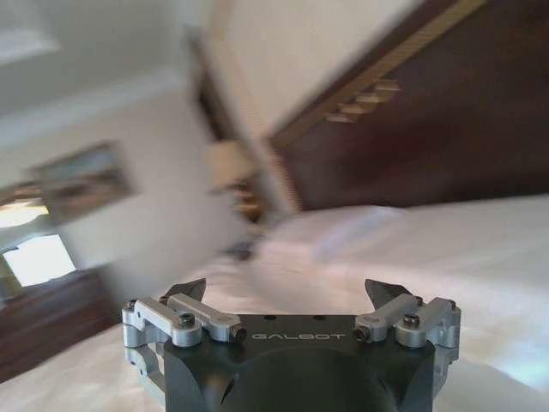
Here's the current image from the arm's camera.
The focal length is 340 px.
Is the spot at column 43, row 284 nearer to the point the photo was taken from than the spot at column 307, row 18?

No

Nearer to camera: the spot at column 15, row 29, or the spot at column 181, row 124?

The spot at column 15, row 29

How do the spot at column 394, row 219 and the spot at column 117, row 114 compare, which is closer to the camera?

The spot at column 394, row 219

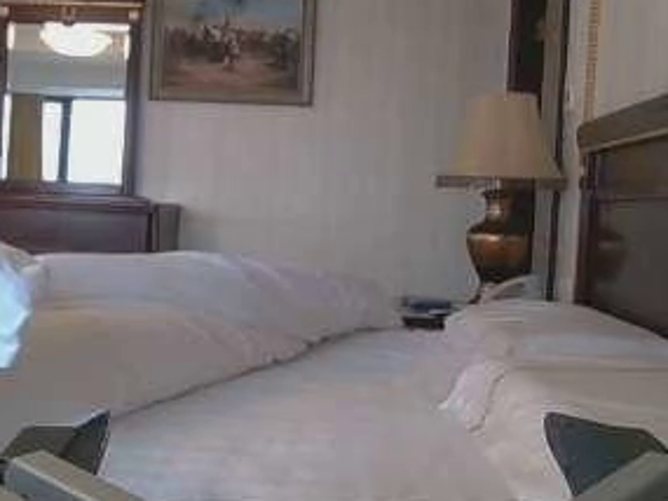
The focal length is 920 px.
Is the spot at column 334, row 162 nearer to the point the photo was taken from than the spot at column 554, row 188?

No

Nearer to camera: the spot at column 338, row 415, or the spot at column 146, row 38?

The spot at column 338, row 415

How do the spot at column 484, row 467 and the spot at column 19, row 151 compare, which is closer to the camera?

The spot at column 484, row 467

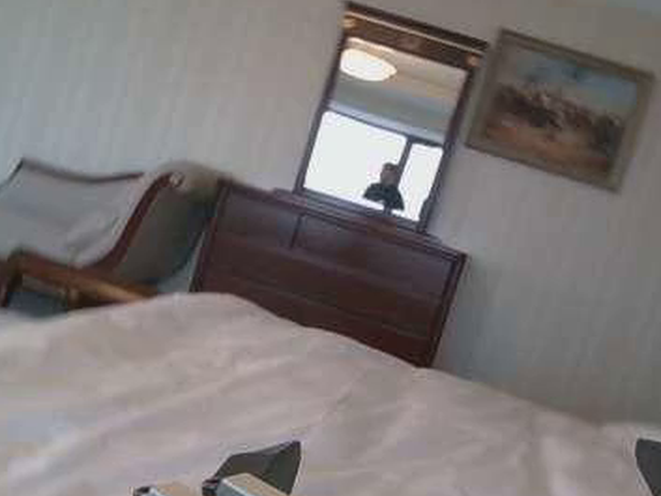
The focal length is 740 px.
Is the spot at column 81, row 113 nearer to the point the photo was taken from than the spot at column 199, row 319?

No

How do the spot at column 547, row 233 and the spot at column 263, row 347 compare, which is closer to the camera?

The spot at column 263, row 347

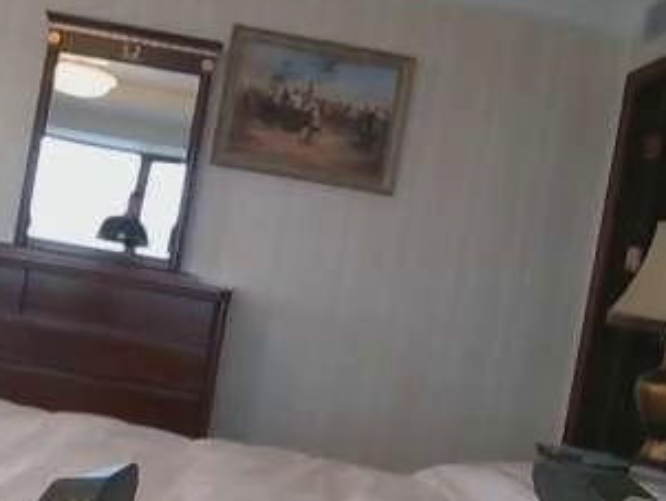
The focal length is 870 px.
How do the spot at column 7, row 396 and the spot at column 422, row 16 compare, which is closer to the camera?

The spot at column 7, row 396

